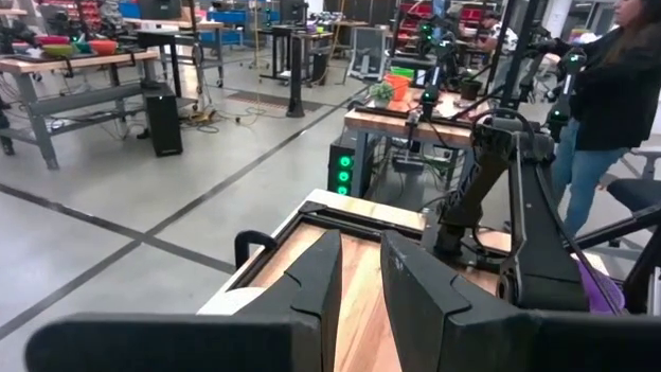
1. Tell me which of pixel <41, 266> and pixel <11, 131> sits nearer to the lens.
Pixel <41, 266>.
2. How far are pixel <472, 307> and pixel <647, 161> from each other?
Approx. 2.70 m.
3. How far does the camera sit from pixel <343, 87>?
Approx. 6.17 m.
